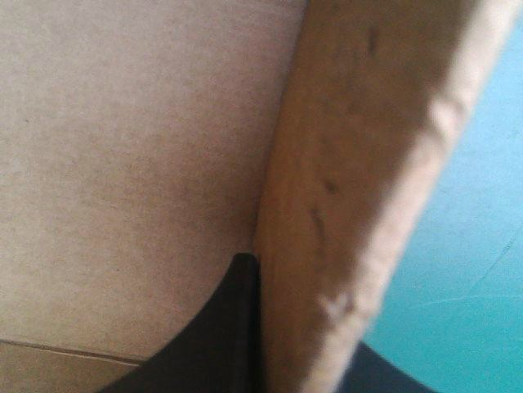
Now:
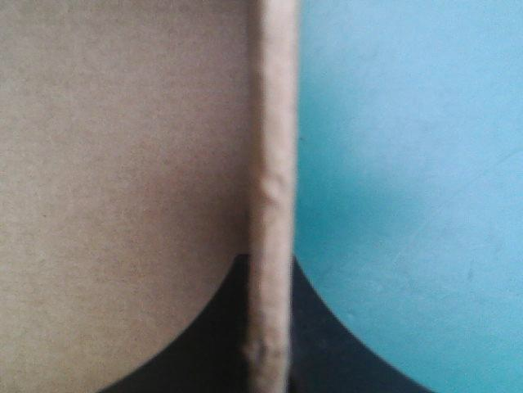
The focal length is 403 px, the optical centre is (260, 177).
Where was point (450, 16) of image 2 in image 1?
out of view
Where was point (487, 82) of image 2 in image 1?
out of view
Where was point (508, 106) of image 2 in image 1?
out of view
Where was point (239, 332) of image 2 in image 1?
on the gripper
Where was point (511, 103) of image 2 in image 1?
out of view
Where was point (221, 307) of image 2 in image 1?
on the gripper
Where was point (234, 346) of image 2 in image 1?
on the gripper
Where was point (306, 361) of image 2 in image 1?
on the gripper
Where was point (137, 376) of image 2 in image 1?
on the gripper
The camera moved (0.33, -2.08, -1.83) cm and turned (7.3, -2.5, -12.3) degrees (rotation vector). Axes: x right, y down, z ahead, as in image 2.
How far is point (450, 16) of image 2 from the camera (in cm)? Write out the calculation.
In image 1: out of view, so can't triangulate
Depth by eye ≈ 13.9 cm
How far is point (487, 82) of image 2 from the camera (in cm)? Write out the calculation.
In image 1: out of view, so can't triangulate
Depth by eye ≈ 14.2 cm
